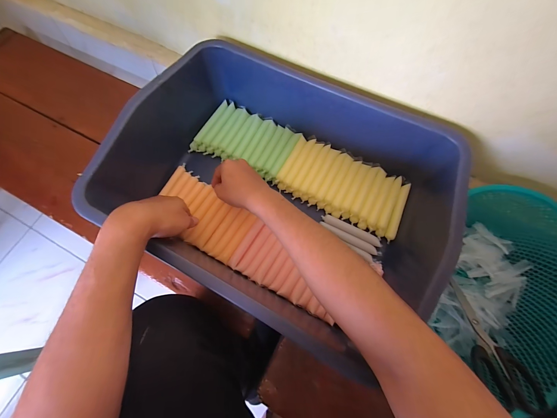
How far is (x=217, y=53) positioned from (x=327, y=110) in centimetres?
22.0

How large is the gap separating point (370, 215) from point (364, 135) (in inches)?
5.76

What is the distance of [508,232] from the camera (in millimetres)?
426

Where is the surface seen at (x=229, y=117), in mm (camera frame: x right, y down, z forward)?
(-102, -191, 515)

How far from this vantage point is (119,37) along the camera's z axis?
22.52 inches

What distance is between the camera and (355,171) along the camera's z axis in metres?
0.474

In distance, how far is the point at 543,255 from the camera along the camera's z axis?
0.401m

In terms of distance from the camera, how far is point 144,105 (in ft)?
1.295

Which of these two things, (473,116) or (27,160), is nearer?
(473,116)

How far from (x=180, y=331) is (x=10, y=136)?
23.87 inches

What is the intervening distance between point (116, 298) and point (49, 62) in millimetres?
744

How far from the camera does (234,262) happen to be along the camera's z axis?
1.380 ft

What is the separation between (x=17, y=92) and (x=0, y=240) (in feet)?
1.626

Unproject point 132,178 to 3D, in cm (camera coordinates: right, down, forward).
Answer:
(-24.7, -5.1, 41.6)

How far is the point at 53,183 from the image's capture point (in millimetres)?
506

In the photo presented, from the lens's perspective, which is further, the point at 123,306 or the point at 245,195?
the point at 245,195

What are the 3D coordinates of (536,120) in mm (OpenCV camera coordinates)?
(361, -124, 344)

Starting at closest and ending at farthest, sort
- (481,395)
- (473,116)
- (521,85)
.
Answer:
1. (481,395)
2. (521,85)
3. (473,116)

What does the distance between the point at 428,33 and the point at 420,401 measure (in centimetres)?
39.2

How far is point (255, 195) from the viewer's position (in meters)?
0.349

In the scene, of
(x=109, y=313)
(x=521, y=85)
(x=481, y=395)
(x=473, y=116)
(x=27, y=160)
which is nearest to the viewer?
(x=481, y=395)

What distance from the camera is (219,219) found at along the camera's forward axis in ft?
1.475
